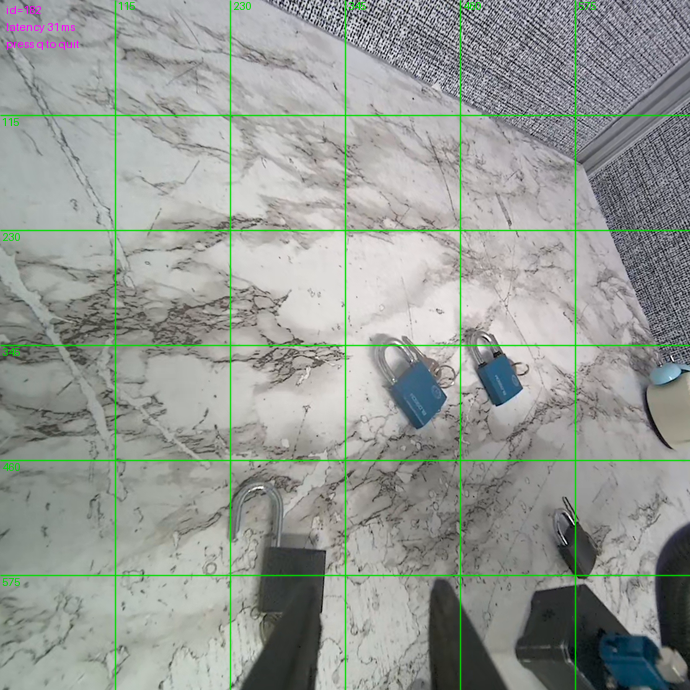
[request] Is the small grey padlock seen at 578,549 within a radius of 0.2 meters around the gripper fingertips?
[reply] No.
